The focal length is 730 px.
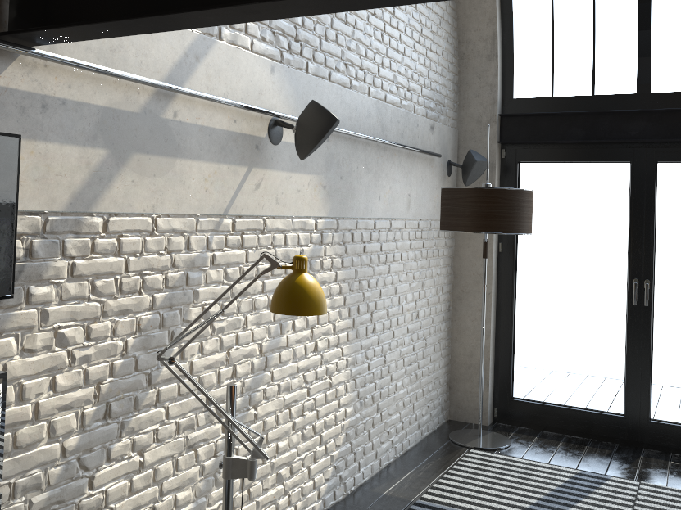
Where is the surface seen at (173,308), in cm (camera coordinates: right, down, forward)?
(-69, 22, 301)

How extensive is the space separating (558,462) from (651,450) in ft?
2.96

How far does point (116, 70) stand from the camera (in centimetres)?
253

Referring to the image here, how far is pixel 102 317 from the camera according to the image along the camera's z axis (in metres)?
2.65

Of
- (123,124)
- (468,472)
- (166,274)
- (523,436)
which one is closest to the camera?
(123,124)

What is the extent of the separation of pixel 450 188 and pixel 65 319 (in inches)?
101

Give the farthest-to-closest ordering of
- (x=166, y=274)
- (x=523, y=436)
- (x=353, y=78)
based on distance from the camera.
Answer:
1. (x=523, y=436)
2. (x=353, y=78)
3. (x=166, y=274)

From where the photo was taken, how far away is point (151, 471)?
2954mm

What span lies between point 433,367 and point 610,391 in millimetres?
2731

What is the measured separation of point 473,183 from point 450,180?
9.1 inches

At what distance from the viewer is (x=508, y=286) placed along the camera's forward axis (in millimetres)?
6295

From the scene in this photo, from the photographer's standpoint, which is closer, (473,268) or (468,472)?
(468,472)

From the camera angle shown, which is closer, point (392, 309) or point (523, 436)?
point (392, 309)

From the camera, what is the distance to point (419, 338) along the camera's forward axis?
5667 millimetres

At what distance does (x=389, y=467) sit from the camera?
5.18m

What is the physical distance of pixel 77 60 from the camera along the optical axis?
2.37 m

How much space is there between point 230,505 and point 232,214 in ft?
4.24

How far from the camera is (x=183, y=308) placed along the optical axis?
3075 millimetres

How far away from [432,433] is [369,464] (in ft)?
3.96

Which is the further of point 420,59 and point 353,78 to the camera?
point 420,59

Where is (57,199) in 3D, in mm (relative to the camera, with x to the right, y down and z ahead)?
(-956, -187, 2411)

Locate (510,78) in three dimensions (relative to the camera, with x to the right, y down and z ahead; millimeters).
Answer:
(1456, -1518, 6179)

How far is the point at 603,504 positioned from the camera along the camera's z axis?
470cm
